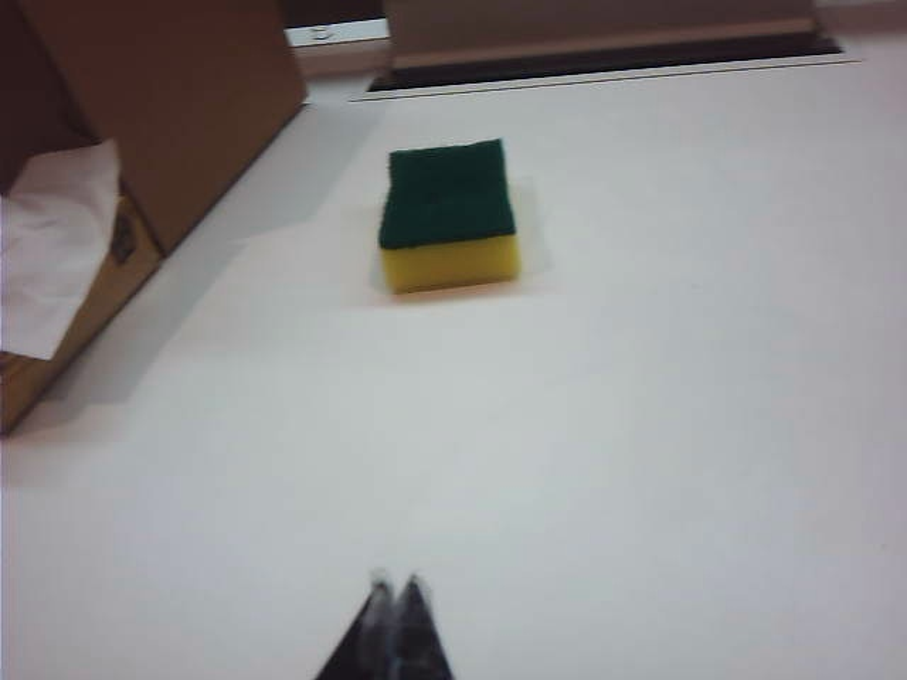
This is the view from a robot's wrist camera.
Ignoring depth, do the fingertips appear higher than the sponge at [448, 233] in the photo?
No.
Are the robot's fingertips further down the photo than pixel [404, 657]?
No.
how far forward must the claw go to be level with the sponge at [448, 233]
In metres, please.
Looks like 0.236 m.
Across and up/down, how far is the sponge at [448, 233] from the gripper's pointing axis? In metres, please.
You'd move 0.003 m left and 0.040 m down.
